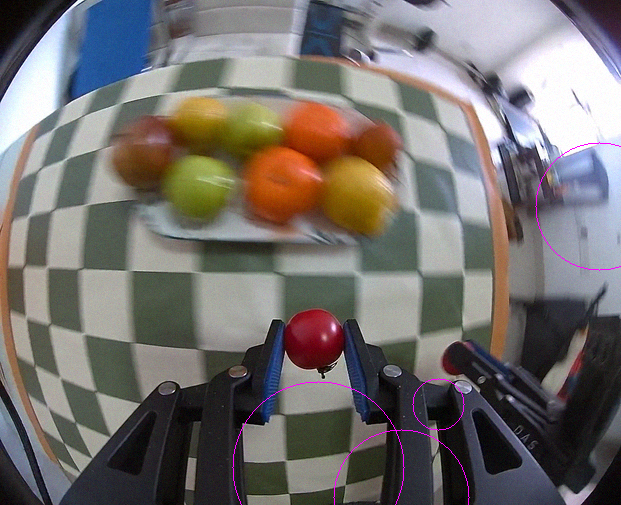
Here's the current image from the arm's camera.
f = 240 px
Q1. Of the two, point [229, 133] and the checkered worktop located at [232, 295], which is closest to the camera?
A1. point [229, 133]

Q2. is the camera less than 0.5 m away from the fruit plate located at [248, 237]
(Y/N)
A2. Y

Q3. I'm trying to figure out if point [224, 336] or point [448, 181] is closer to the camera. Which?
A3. point [224, 336]

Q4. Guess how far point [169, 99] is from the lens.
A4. 0.214 m

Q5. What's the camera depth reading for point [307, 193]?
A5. 0.197 m

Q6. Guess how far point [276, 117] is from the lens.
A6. 0.199 m

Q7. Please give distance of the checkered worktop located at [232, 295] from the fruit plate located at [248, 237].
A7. 0.061 m

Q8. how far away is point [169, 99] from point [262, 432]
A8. 0.429 m

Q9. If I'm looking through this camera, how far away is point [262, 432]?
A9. 0.218 m

